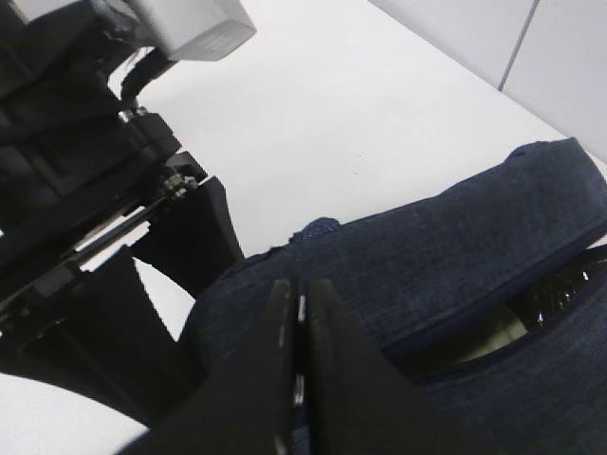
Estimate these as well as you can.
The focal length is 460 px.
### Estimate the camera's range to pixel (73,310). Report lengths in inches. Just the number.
5.7

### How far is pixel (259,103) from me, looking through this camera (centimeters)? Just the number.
55.1

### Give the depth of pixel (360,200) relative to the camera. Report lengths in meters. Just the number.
0.453

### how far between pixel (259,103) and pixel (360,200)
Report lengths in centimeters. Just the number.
18.7

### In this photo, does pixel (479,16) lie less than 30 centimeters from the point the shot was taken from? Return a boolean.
false

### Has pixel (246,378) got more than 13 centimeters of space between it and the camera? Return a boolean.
false

